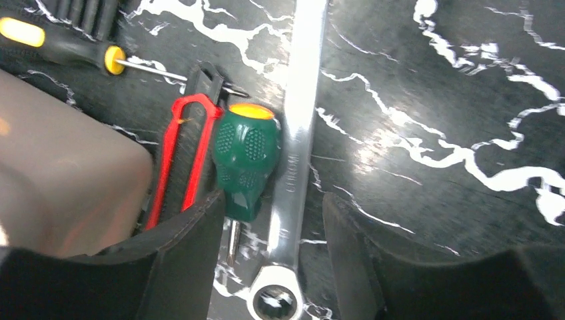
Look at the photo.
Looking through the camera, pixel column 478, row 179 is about 0.158 m away.
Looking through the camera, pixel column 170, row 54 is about 0.162 m away.
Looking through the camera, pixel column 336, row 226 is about 0.113 m away.
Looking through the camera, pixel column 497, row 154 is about 0.155 m away.
